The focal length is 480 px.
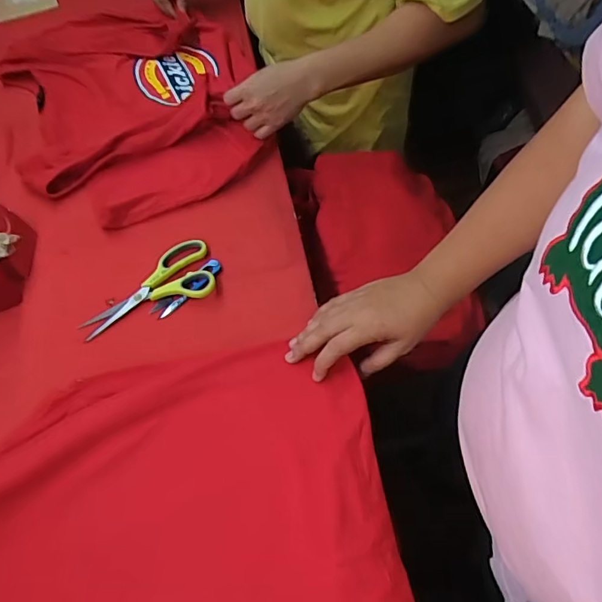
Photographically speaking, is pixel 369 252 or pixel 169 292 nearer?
pixel 169 292

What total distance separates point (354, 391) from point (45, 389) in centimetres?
34.8

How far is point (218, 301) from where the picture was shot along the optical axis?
23.73 inches

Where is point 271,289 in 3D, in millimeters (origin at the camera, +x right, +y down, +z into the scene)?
(-38, -15, 612)

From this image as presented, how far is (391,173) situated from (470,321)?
263 mm

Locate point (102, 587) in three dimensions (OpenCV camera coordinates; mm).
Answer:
(-189, 272, 451)

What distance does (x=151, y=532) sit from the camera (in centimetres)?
46.7

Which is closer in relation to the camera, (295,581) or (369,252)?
(295,581)

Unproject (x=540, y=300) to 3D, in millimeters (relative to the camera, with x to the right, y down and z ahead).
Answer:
(126, 0, 255)

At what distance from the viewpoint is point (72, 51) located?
81.8cm

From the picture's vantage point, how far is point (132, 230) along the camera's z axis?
653 mm

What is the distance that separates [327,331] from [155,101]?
0.511 m

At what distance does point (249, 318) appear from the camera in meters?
0.590

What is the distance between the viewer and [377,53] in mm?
628

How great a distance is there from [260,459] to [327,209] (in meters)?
0.406

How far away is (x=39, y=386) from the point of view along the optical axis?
54.2 centimetres

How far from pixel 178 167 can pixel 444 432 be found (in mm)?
927

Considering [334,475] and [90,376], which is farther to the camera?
[90,376]

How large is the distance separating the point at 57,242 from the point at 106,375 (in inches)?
8.87

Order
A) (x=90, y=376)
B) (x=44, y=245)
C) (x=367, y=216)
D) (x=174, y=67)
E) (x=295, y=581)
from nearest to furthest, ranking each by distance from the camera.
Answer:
(x=295, y=581) < (x=90, y=376) < (x=44, y=245) < (x=367, y=216) < (x=174, y=67)

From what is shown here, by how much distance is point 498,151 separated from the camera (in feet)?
4.830

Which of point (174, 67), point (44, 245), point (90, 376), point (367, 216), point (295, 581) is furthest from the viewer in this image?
point (174, 67)

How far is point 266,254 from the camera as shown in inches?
25.00
